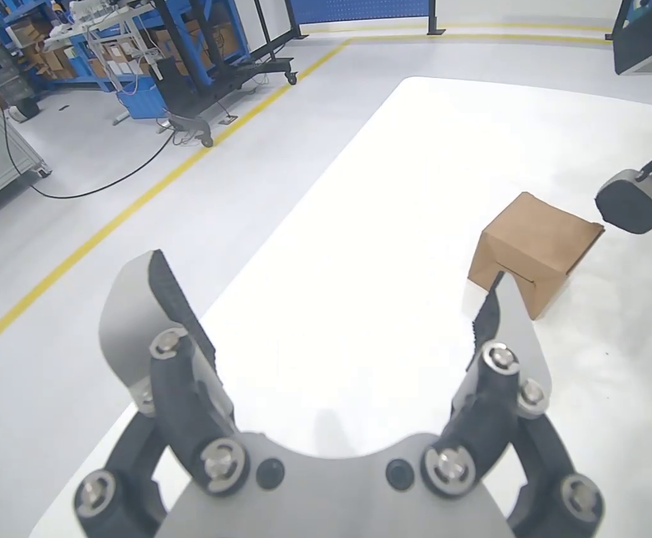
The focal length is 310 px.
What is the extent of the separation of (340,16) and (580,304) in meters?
3.687

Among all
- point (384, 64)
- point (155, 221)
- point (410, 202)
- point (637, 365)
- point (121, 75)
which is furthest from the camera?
point (121, 75)

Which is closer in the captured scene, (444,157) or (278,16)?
(444,157)

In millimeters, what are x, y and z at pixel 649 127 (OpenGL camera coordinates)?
(574, 251, -465)

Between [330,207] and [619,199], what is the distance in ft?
1.113

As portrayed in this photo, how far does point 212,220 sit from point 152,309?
1508 mm

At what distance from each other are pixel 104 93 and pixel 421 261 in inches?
172.95

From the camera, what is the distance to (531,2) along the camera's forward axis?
6.831 ft

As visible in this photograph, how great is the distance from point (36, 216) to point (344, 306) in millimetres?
2427

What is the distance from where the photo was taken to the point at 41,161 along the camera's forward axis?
2.127 metres

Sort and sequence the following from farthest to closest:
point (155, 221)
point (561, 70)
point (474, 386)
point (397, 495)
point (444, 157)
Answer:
point (561, 70) → point (155, 221) → point (444, 157) → point (474, 386) → point (397, 495)

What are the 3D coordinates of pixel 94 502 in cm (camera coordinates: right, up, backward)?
(-5.1, -5.2, -6.5)

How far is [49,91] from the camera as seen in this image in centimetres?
404.7

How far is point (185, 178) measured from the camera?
179.7cm

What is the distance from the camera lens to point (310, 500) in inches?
2.24

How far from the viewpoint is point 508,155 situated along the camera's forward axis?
1.569ft

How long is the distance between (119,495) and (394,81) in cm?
255.8

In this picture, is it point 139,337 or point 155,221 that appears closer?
point 139,337

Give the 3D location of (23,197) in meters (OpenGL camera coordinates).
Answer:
(-2.158, 0.505, -2.092)

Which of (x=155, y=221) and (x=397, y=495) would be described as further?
(x=155, y=221)

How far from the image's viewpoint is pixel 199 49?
2.328 m

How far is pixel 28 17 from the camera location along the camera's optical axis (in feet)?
10.604

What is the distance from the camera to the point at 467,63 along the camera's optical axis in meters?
2.123
